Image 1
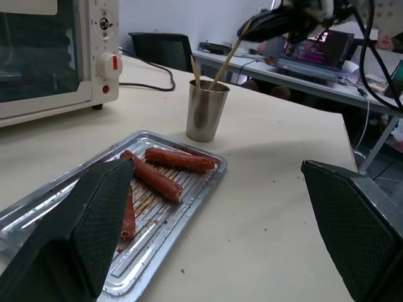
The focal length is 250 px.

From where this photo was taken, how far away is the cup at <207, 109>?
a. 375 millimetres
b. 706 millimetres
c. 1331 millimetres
a. 375 millimetres
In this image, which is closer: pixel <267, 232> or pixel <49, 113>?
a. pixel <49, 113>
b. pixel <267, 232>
b. pixel <267, 232>
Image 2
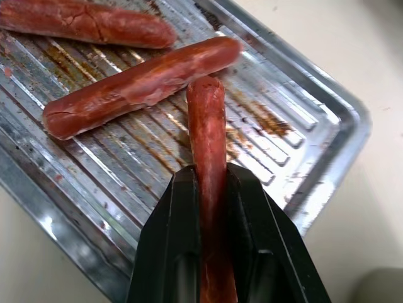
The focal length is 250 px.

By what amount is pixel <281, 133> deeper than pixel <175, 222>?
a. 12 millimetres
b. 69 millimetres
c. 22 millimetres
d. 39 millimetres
b. 69 millimetres
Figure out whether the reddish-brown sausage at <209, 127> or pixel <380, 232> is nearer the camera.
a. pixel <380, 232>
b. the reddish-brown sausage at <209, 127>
b. the reddish-brown sausage at <209, 127>
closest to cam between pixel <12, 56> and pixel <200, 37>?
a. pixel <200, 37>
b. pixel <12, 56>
b. pixel <12, 56>
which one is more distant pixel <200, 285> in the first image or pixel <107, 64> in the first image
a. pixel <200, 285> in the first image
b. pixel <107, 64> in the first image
b. pixel <107, 64> in the first image
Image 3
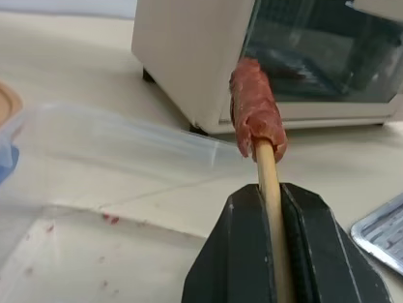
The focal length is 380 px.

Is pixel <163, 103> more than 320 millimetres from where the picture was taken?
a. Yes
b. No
a. Yes
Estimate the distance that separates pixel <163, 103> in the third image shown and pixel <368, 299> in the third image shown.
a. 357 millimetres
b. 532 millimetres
a. 357 millimetres
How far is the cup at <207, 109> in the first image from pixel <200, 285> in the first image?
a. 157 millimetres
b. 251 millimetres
b. 251 millimetres
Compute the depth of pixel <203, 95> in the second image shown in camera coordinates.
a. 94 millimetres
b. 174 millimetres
a. 94 millimetres
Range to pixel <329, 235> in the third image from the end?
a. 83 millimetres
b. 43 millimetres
a. 83 millimetres
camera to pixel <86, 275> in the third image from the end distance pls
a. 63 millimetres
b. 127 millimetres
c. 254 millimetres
a. 63 millimetres
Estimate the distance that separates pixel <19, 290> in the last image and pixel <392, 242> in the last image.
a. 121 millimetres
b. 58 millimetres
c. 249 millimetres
c. 249 millimetres
